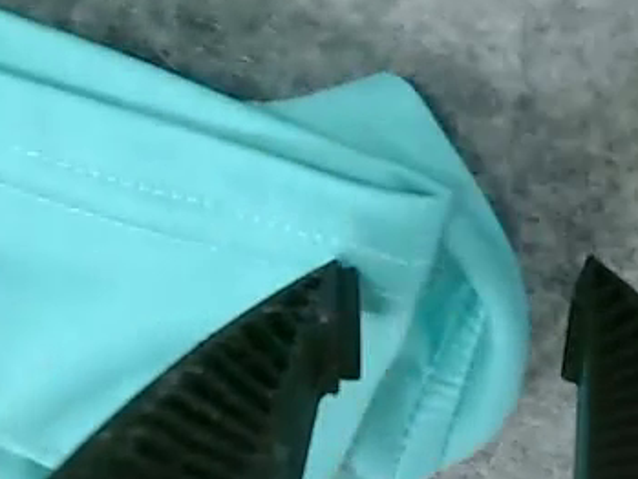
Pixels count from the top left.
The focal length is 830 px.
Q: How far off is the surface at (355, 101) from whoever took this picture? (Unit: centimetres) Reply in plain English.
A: 13.2 cm or so.
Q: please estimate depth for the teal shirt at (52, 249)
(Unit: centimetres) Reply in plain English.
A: About 15.2 cm.
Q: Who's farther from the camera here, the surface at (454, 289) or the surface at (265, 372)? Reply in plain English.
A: Probably the surface at (454, 289).
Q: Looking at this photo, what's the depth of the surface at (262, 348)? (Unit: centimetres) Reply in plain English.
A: Estimated at 11.5 cm.
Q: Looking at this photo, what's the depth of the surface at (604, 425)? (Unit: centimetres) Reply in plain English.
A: About 9.5 cm.
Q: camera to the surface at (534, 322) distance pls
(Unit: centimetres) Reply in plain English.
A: It's about 16.6 cm away.
